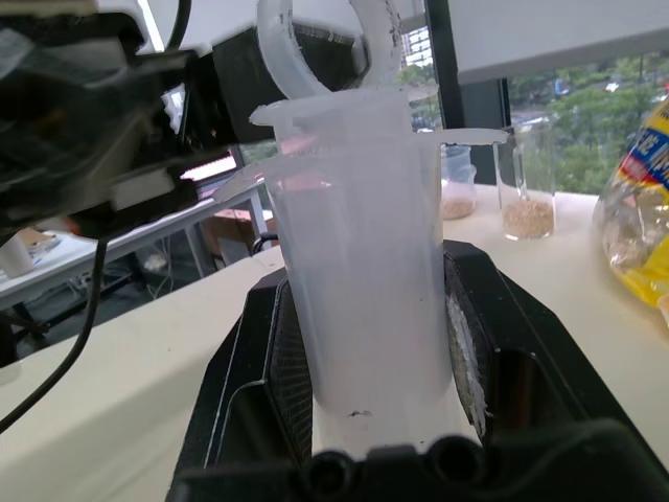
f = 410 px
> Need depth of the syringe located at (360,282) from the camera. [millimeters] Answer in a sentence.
The range from the camera to the syringe located at (360,282) is 77 millimeters.
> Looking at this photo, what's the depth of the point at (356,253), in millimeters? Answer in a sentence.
The camera sees the point at (356,253) at a depth of 75 millimeters.
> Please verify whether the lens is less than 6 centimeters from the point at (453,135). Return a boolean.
false
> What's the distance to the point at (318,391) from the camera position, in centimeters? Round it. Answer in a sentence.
From where the picture was taken, the point at (318,391) is about 9 centimeters away.
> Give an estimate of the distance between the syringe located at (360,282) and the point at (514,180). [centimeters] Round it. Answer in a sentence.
Taking depth into account, the syringe located at (360,282) and the point at (514,180) are 44 centimeters apart.
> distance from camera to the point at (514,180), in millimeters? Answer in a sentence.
Looking through the camera, the point at (514,180) is about 462 millimeters away.
